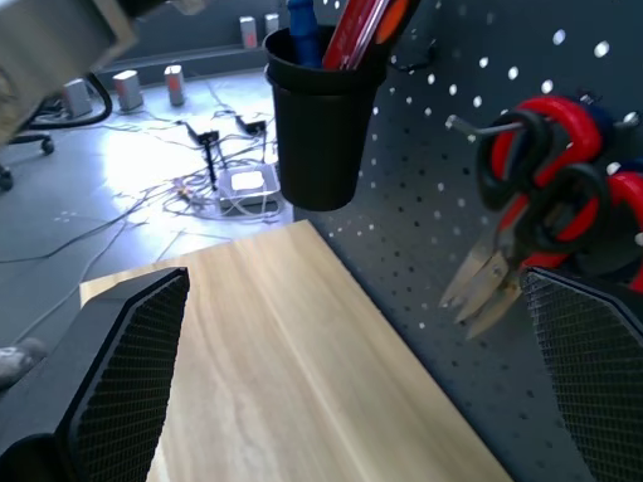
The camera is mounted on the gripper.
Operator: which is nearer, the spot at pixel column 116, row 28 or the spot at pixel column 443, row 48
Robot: The spot at pixel column 116, row 28
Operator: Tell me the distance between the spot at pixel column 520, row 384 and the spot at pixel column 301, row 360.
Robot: 203 millimetres
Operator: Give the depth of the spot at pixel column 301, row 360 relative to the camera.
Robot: 463 millimetres
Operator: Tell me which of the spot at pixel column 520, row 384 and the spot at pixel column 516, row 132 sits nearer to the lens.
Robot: The spot at pixel column 516, row 132
